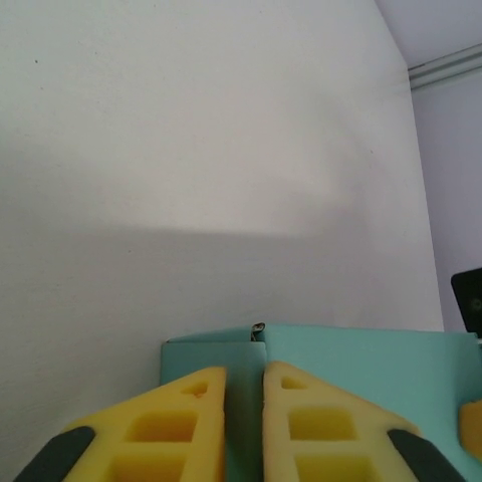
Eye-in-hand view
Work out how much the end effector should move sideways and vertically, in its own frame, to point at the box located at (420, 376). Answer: right by 0.068 meters, down by 0.041 meters
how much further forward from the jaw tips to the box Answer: approx. 0.045 meters
